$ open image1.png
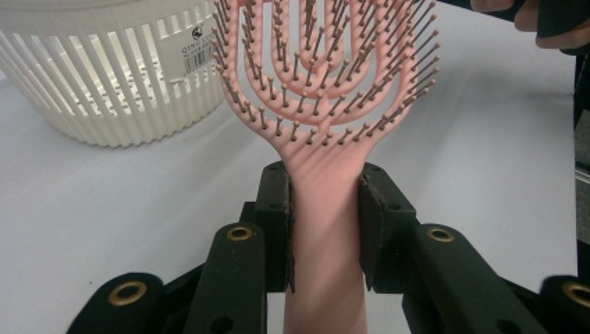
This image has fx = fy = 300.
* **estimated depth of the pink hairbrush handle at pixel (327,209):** 81 mm
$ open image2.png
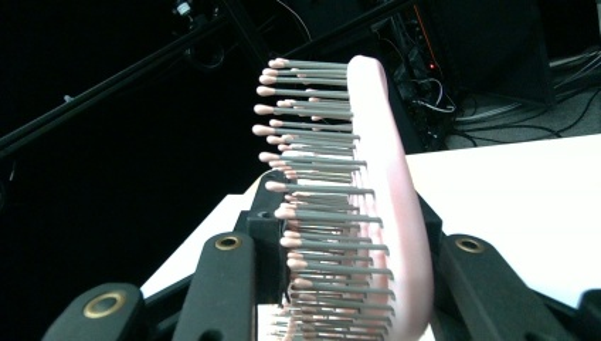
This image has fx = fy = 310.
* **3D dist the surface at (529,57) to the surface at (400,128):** 520 mm
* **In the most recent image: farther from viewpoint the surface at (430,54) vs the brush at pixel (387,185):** the surface at (430,54)
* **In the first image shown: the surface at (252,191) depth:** 196 mm
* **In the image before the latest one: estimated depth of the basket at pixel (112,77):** 163 mm
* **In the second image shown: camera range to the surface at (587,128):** 1160 mm
